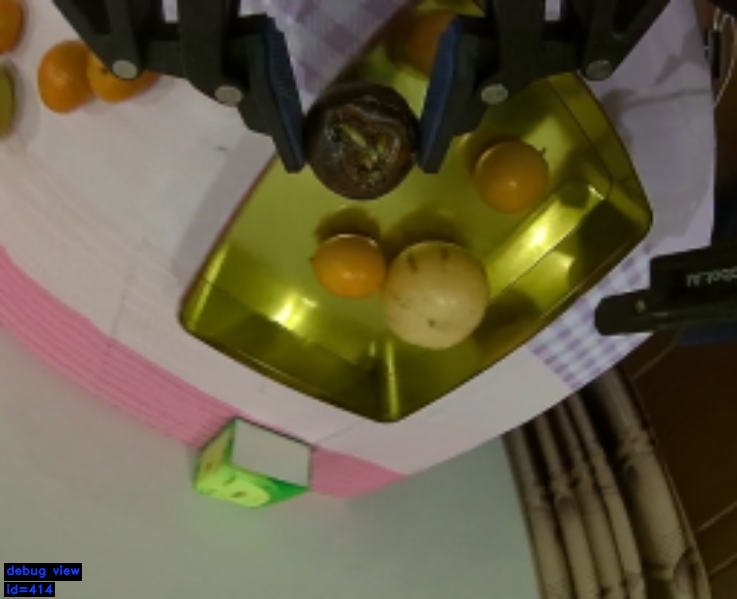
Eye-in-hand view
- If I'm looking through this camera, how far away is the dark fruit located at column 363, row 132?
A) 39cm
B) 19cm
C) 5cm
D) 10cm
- D
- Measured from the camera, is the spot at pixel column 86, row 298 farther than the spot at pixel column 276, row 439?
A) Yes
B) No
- B
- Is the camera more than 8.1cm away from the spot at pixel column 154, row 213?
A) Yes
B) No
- A
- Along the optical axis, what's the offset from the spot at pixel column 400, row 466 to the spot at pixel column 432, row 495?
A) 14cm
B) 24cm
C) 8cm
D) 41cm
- B
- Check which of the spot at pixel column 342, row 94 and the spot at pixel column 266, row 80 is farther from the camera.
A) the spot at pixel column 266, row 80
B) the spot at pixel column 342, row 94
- B
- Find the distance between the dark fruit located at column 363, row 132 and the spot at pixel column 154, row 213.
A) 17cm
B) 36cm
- A
